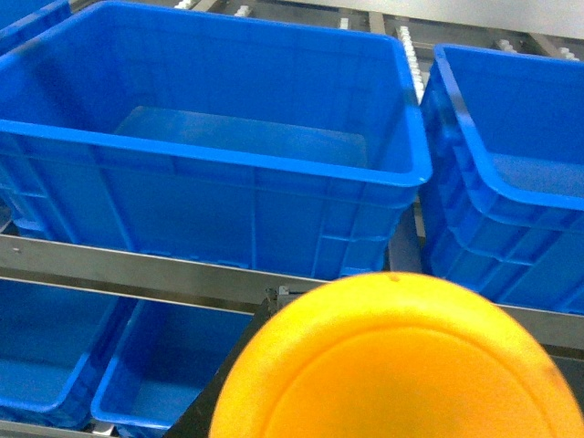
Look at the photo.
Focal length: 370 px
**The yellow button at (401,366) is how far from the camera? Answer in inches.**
2.7

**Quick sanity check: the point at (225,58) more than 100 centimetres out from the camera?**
Nope

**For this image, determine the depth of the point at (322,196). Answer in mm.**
301

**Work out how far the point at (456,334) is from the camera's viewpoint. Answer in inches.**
2.7

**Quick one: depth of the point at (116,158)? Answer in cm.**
29.5

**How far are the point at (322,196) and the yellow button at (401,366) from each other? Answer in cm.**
23.8

